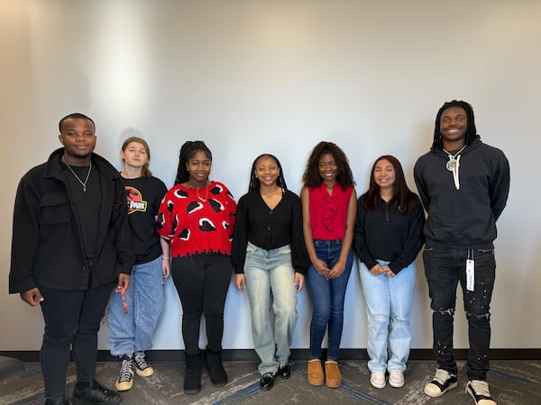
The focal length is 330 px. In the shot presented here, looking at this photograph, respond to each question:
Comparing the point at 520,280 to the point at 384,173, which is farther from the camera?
the point at 520,280

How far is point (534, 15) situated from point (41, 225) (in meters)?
3.56

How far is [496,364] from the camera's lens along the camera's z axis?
249 centimetres

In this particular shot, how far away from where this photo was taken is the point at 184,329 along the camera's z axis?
2.20 m

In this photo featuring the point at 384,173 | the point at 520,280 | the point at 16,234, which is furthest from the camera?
the point at 520,280

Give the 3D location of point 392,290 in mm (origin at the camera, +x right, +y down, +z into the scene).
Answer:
(813, 585, 2207)

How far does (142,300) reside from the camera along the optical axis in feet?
7.75

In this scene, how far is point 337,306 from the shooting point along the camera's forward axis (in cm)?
225

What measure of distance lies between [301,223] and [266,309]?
24.3 inches

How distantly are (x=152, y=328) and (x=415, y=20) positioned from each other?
9.73 feet

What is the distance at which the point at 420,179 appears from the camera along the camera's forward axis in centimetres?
216

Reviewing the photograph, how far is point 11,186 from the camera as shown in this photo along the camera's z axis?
8.22 ft

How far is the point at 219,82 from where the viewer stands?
2469mm

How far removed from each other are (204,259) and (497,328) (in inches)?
90.5

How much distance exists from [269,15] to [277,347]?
2386mm

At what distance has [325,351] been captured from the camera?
2.57 m

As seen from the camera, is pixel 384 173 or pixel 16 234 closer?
pixel 16 234

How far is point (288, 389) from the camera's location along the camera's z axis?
7.08 feet

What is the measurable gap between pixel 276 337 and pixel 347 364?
0.65 m

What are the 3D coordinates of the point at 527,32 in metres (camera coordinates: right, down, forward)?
(1.88, -1.24, 2.43)

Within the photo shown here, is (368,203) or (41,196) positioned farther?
(368,203)

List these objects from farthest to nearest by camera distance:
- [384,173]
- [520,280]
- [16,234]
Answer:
[520,280] > [384,173] > [16,234]

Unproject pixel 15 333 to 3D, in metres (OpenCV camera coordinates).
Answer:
(-1.97, 1.01, 2.56)
